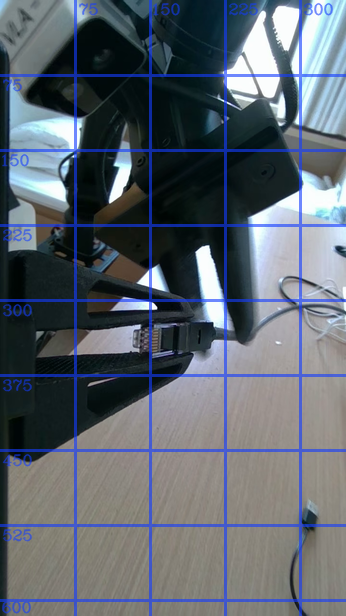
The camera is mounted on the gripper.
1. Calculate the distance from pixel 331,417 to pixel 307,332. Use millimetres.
187 millimetres
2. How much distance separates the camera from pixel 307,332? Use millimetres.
600 millimetres
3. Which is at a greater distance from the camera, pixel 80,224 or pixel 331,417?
Pixel 80,224
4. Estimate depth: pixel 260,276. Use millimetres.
729 millimetres
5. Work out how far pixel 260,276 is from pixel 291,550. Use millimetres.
532 millimetres
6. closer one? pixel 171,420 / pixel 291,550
Pixel 291,550
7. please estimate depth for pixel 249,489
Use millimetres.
358 millimetres
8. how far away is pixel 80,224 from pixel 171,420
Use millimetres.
423 millimetres
